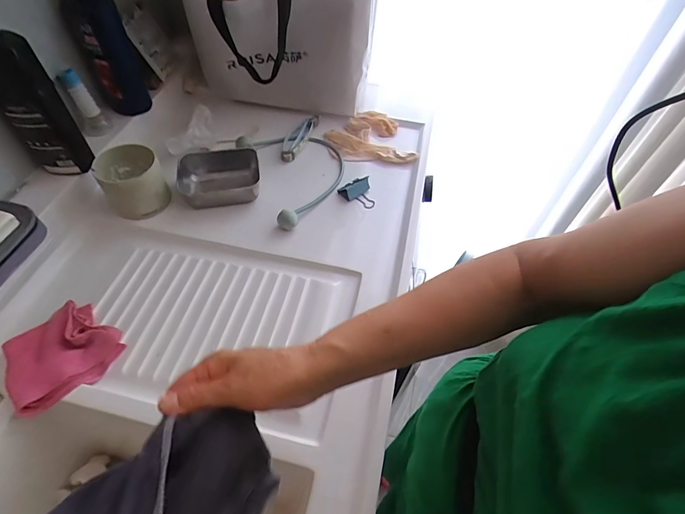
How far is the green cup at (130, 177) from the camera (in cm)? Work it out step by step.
Edges: (114, 146), (152, 215)
True size ≈ 13.0 cm
Apparent size = √((152 − 114)² + (215 − 146)²) = 79 px
Focal length ≈ 390 px
Depth = focal length × true size / apparent size = 390 × 13.0 / 79 = 64.2 cm
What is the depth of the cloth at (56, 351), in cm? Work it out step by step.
Edges: (10, 401), (119, 330)
True size ≈ 16.8 cm
Apparent size = √((119 − 10)² + (401 − 330)²) = 130 px
Depth = focal length × true size / apparent size = 390 × 16.8 / 130 = 50.4 cm
